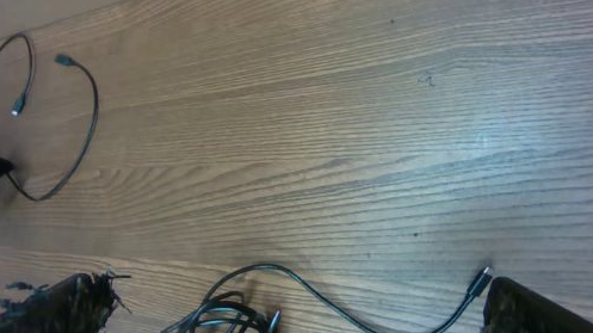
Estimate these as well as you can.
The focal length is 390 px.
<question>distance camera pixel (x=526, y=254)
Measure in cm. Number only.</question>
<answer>32.9</answer>
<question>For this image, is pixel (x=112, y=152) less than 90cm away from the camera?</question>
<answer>yes</answer>
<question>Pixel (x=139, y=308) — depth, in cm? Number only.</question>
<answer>50.8</answer>
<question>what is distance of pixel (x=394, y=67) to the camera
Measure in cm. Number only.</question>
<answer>39.1</answer>
